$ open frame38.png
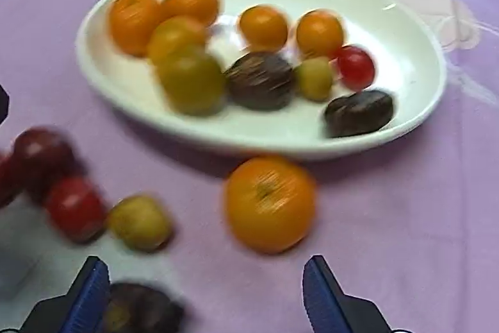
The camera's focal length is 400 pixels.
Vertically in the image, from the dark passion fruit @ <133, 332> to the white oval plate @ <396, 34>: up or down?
up
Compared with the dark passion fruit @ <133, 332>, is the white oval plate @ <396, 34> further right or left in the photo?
right
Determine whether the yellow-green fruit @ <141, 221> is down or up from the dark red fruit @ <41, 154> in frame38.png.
down
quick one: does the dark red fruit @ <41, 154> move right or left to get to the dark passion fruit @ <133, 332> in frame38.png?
right
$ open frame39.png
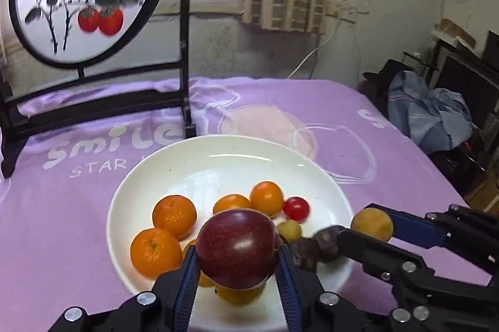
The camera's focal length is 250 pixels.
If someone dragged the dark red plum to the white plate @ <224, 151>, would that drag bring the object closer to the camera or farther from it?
farther
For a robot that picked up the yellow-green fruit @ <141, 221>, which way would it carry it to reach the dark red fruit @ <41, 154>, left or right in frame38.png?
left
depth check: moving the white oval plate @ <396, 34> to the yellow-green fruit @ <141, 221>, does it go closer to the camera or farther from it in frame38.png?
closer
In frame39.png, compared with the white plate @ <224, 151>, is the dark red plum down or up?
down
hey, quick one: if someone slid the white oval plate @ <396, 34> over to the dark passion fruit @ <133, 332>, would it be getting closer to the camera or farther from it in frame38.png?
closer
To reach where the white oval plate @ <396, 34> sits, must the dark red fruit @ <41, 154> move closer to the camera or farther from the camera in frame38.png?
farther
